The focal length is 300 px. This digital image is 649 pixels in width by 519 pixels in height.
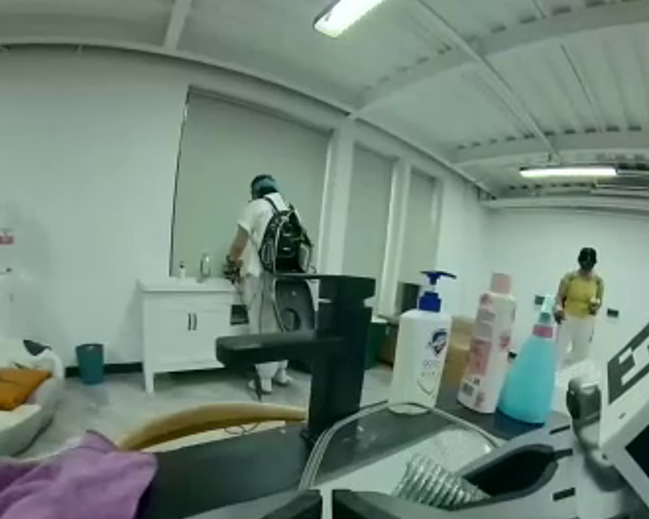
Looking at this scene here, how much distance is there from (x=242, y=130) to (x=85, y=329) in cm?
219.6

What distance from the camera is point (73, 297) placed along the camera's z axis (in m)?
1.875

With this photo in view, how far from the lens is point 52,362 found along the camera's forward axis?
1307 millimetres

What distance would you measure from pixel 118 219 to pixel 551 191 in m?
5.272

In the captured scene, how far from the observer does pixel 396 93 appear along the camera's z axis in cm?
267.1

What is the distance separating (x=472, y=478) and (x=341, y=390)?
0.489ft

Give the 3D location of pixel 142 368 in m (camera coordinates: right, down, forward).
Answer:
(-1.538, 0.842, 2.124)

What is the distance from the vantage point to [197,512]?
15.8 cm

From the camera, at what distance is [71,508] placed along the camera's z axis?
94 millimetres

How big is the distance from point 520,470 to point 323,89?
129.96 inches

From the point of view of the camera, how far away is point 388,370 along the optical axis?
288.8 centimetres

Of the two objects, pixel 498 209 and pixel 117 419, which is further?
pixel 498 209

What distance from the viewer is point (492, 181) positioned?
4483 mm

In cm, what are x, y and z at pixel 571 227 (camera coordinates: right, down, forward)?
(349.9, -65.8, 366.4)

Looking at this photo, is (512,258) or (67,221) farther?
(512,258)

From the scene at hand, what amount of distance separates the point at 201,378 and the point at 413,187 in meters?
3.414

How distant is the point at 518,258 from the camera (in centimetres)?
421.7

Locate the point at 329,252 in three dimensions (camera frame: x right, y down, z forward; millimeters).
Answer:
(51, -75, 3147)

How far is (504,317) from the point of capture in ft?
1.267

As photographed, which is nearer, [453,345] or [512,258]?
[453,345]

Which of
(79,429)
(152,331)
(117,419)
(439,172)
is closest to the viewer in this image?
(79,429)

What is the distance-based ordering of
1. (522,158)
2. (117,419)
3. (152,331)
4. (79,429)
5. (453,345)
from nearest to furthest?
1. (79,429)
2. (117,419)
3. (152,331)
4. (453,345)
5. (522,158)

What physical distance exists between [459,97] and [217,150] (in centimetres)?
233.9
